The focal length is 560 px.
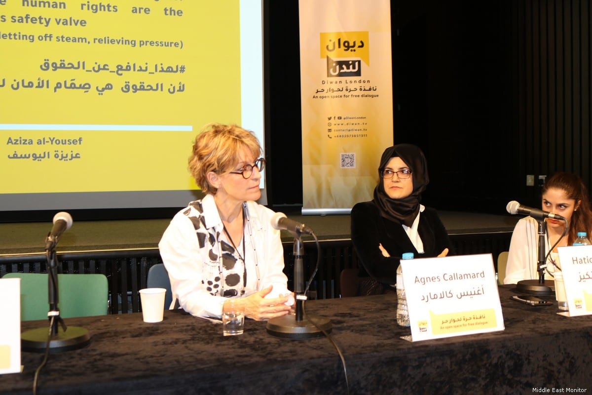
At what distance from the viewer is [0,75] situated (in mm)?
3783

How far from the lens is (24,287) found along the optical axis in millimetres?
2121

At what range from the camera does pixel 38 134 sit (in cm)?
383

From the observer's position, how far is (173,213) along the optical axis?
4.33 meters

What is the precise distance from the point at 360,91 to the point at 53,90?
249cm

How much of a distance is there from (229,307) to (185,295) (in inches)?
8.9

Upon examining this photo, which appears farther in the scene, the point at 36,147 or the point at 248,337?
the point at 36,147

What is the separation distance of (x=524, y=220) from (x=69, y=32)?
3199 mm

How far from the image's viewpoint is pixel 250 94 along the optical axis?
4.29 meters

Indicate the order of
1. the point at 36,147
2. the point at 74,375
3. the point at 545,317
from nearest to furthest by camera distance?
1. the point at 74,375
2. the point at 545,317
3. the point at 36,147

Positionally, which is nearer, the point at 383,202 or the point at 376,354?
the point at 376,354

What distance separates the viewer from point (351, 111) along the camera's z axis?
4926mm

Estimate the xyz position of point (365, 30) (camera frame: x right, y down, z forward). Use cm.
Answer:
(61, -147, 493)

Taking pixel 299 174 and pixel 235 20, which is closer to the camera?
pixel 235 20

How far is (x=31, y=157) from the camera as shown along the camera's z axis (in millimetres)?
3822

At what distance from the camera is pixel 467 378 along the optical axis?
141 centimetres

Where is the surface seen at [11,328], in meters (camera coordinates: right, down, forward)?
(-0.64, 0.29, 1.26)

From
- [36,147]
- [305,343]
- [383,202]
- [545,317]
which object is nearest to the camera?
[305,343]

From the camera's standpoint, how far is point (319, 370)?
4.17 ft

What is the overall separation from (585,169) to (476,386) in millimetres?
3643

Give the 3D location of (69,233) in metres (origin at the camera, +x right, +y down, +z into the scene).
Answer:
(-1.58, 0.25, 3.90)

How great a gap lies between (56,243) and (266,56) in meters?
3.32

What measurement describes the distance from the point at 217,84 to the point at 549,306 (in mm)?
3001
